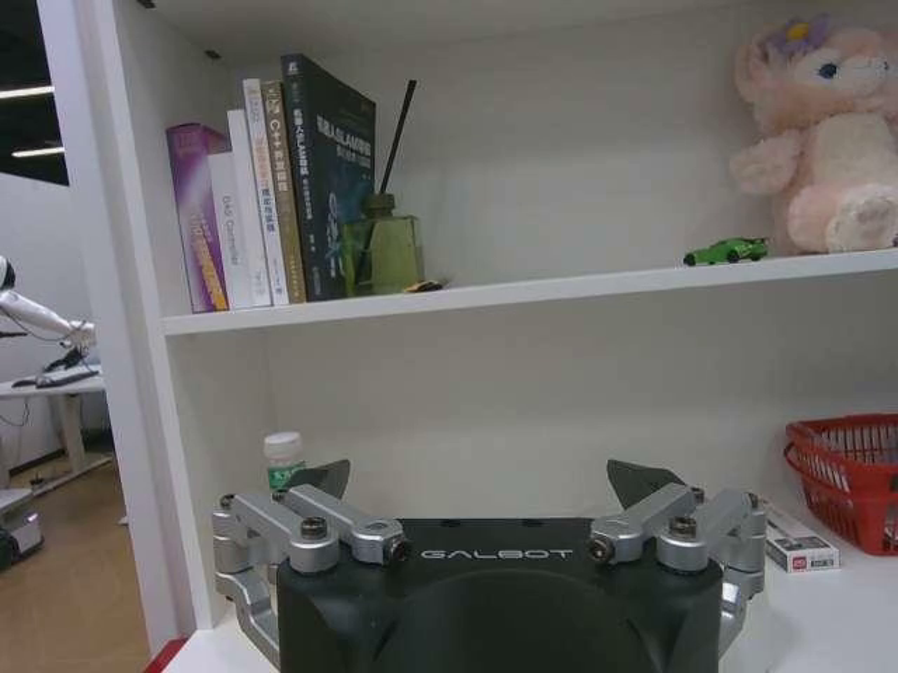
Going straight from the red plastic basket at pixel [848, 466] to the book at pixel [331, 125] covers 69.8cm.
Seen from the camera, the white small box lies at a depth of 61.6cm.
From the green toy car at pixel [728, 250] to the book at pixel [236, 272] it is 51.4cm.
